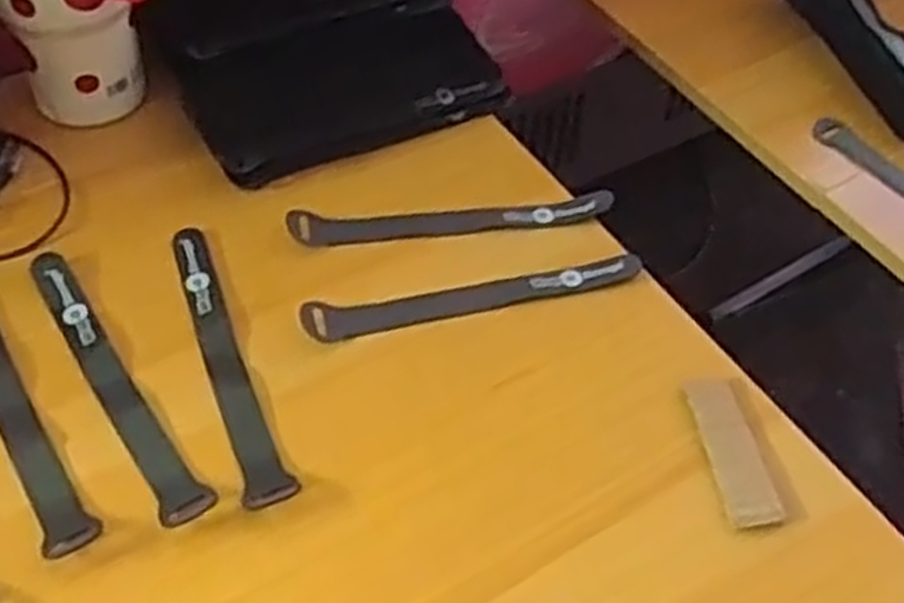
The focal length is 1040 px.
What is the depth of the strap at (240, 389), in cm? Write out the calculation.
Edges: (194, 227), (274, 505)
Physical span: about 15.3 cm
Apparent span = sqrt((274 - 194)^2 + (505 - 227)^2) = 289 px
Distance = focal length * physical span / apparent span = 1040 * 15.3 / 289 = 55.1 cm
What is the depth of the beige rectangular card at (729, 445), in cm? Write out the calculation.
Edges: (707, 378), (763, 528)
Physical span: about 8.2 cm
Apparent span = sqrt((763 - 707)^2 + (528 - 378)^2) = 160 px
Distance = focal length * physical span / apparent span = 1040 * 8.2 / 160 = 53.3 cm
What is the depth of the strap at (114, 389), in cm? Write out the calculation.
Edges: (52, 253), (194, 518)
Physical span: about 15.4 cm
Apparent span = sqrt((194 - 52)^2 + (518 - 253)^2) = 301 px
Distance = focal length * physical span / apparent span = 1040 * 15.4 / 301 = 53.2 cm
